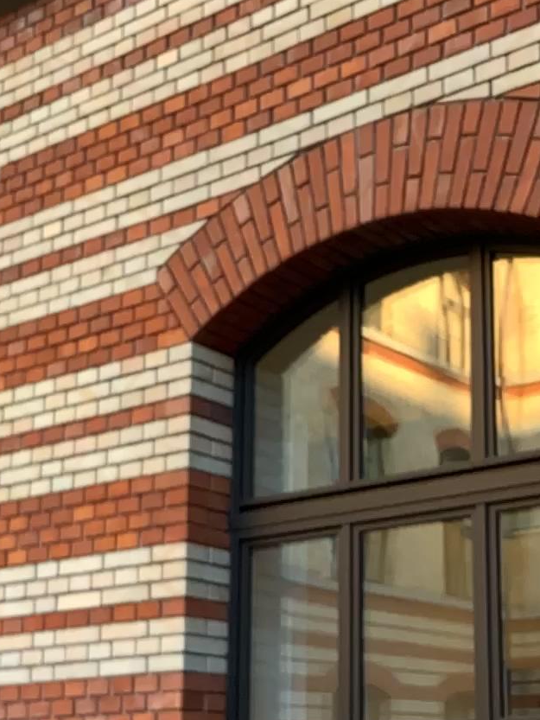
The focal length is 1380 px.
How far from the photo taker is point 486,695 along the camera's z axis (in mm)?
4496

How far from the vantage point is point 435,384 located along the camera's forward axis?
4942 mm

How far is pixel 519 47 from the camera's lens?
188 inches

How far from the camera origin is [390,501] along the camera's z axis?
4852 millimetres
